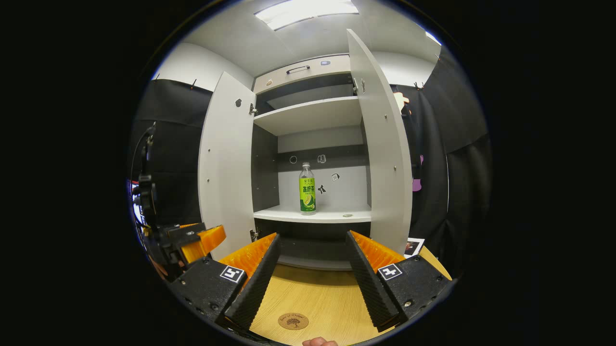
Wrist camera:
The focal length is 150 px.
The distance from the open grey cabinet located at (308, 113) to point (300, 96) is 0.182m.
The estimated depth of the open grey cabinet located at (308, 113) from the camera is 0.535m.
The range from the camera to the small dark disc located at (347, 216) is 0.479m.
